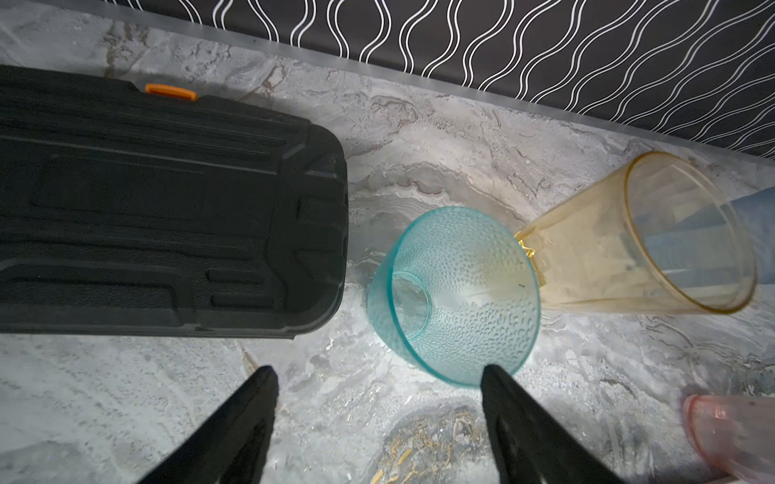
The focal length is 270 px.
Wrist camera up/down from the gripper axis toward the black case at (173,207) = Up.
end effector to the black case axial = 8.1 centimeters.
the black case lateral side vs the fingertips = Left.
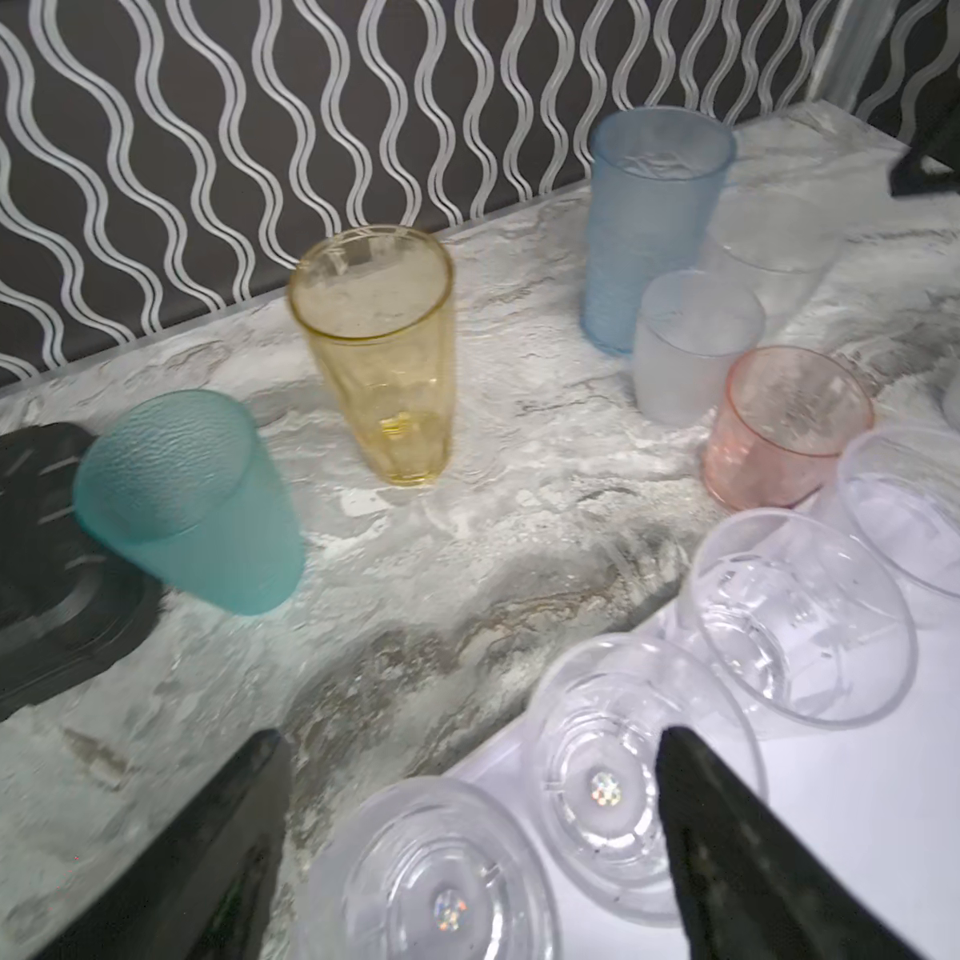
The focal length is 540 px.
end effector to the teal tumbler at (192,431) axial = 18.5 centimeters.
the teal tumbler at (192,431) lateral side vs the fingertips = Left.
